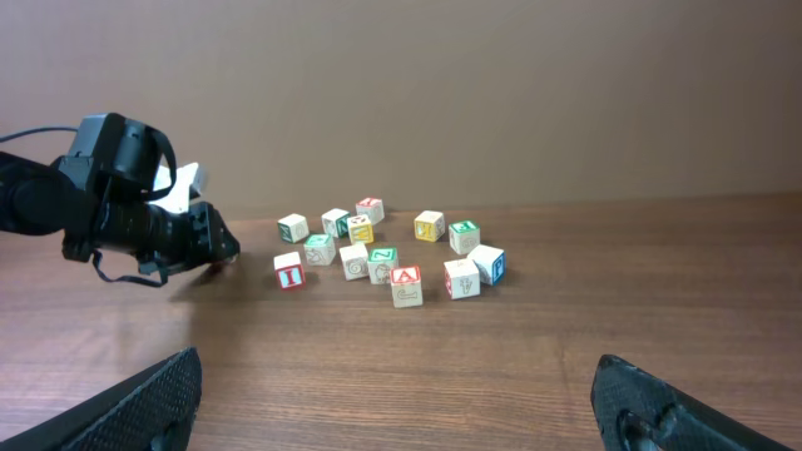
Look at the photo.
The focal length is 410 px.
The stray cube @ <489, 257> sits 35.5 cm from the gripper's fingertips.
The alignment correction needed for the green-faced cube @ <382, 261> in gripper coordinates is 1.8 cm to the left and 15.6 cm down.
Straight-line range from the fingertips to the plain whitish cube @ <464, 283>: 33.0 cm.
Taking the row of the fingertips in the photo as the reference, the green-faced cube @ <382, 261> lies above it.
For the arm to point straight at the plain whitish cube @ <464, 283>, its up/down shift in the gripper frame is 15.7 cm down.
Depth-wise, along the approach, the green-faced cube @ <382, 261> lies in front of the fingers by 32.7 cm.
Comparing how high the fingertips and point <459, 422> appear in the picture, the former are higher.
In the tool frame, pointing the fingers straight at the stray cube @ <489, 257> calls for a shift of 9.7 cm to the right and 14.2 cm down.
